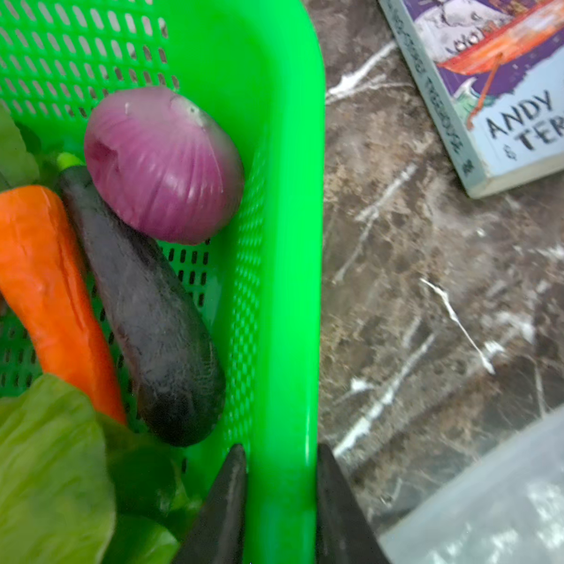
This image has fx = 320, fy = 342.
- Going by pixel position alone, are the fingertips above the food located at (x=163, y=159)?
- No.
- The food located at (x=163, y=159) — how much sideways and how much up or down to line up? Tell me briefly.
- Translate 45 millimeters to the left and 71 millimeters up.
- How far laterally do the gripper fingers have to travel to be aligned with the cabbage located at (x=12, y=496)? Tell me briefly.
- About 78 millimeters to the left, I think.
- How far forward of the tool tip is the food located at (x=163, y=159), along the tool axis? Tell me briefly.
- Around 75 millimeters to go.
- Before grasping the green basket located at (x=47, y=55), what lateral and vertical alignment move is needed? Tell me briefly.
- Go 106 millimeters to the left and 110 millimeters up.
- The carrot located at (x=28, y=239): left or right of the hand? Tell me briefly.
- That's left.
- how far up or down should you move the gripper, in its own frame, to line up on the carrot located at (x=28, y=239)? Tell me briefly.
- Looks like 39 millimeters up.
